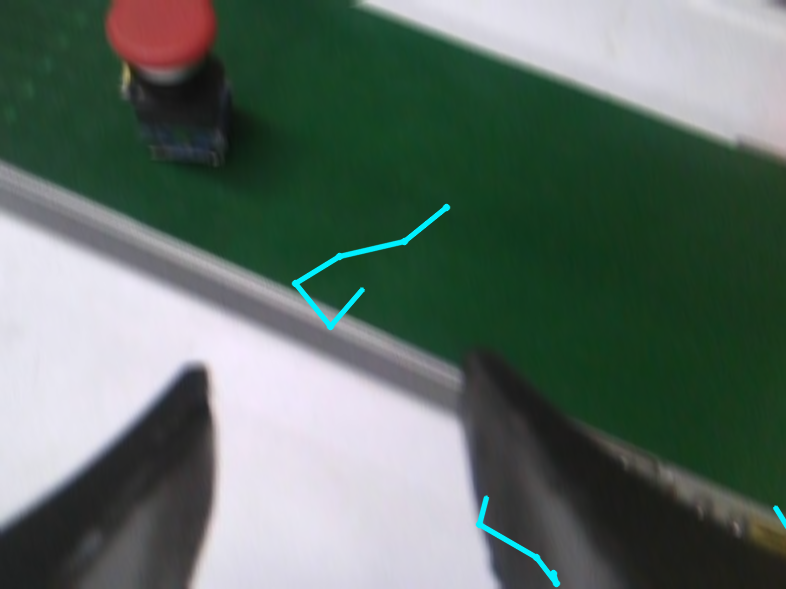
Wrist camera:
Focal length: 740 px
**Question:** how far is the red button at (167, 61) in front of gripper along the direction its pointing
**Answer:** Looks like 147 millimetres.

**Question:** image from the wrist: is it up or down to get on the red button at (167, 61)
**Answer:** Head up to aim at the red button at (167, 61).

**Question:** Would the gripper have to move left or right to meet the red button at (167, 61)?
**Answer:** Hmm, left.

